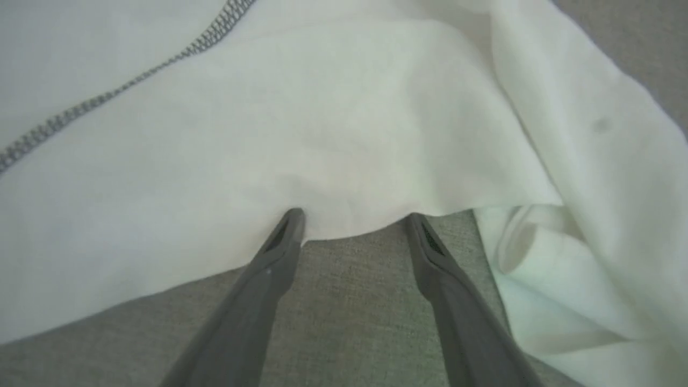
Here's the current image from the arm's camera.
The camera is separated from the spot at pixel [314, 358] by 9.2 cm.
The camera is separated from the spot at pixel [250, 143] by 10.1 cm.
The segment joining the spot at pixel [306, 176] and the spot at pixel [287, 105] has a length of 2.9 cm.
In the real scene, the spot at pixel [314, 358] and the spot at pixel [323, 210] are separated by 5.2 cm, point to point.
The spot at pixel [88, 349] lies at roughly 8.5 cm from the camera.
